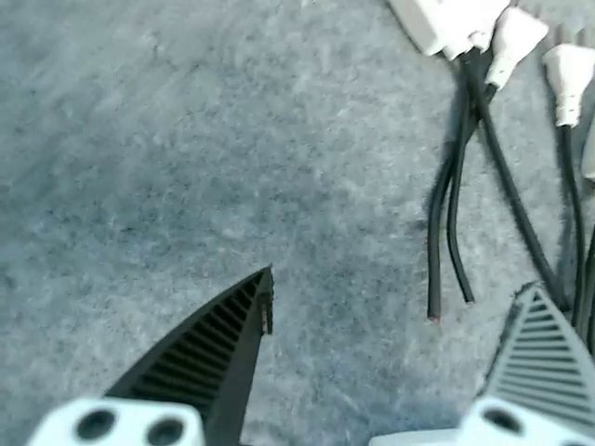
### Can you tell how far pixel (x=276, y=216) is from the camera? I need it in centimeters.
22.5

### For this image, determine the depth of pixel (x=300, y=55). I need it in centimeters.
25.5

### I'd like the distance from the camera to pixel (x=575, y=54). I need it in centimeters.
20.7

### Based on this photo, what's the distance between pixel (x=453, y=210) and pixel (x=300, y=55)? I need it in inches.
5.2

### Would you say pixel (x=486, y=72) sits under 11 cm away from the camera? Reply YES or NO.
NO

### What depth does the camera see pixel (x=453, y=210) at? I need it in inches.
7.7

